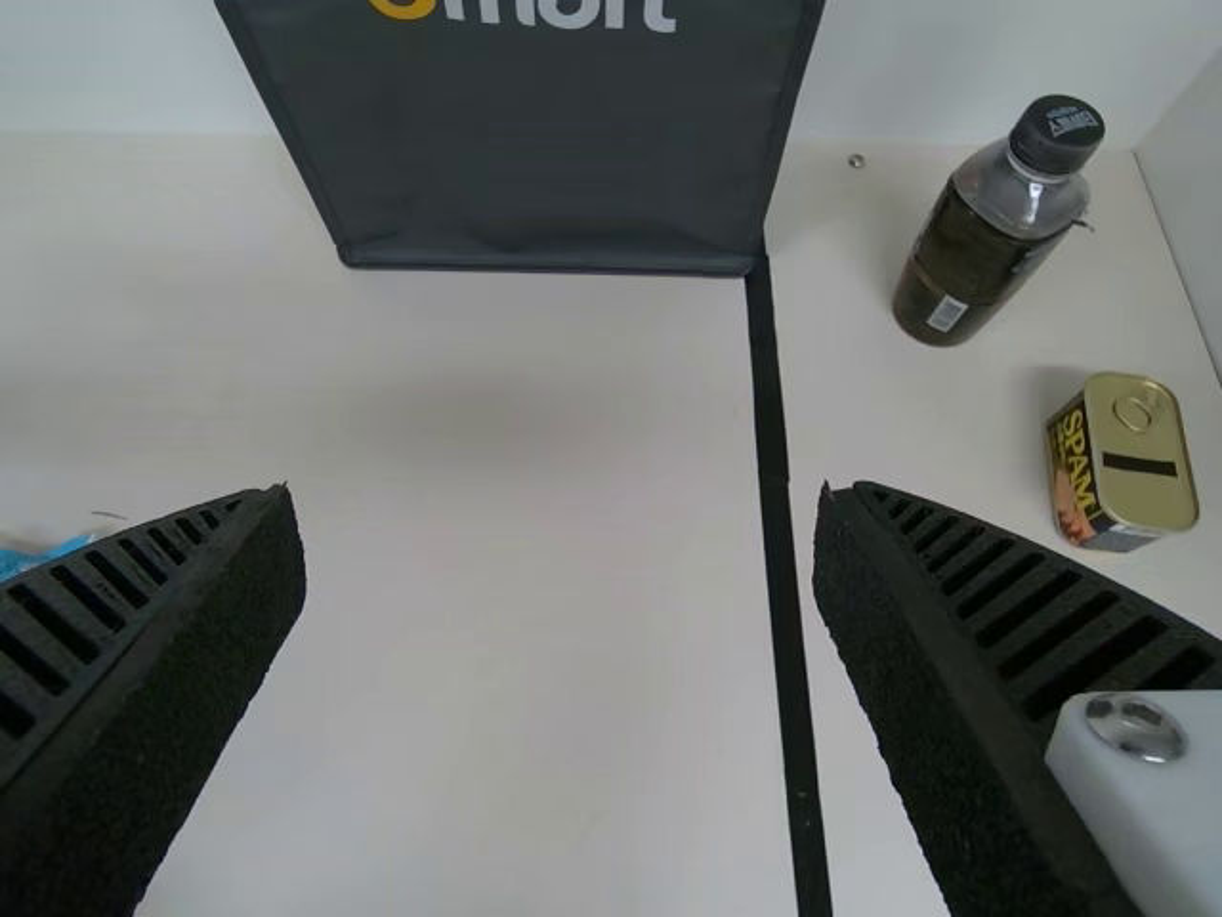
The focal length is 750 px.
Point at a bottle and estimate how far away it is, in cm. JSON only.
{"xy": [1012, 201], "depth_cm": 41.1}
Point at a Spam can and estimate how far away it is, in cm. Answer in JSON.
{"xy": [1117, 447], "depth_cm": 43.5}
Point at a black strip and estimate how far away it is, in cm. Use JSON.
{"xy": [808, 845], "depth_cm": 38.6}
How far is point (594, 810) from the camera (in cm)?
39.1
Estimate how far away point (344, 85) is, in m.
0.407
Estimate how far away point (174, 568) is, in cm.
9.0
